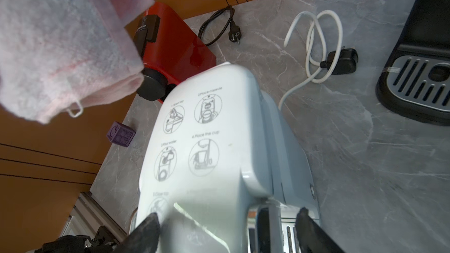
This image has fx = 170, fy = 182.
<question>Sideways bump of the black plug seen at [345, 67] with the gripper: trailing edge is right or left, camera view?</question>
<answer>Left</answer>
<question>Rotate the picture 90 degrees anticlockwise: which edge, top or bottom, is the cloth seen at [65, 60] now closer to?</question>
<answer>Bottom</answer>
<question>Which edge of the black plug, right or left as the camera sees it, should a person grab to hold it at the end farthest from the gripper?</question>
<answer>Right</answer>
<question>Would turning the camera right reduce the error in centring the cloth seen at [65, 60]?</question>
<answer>No</answer>
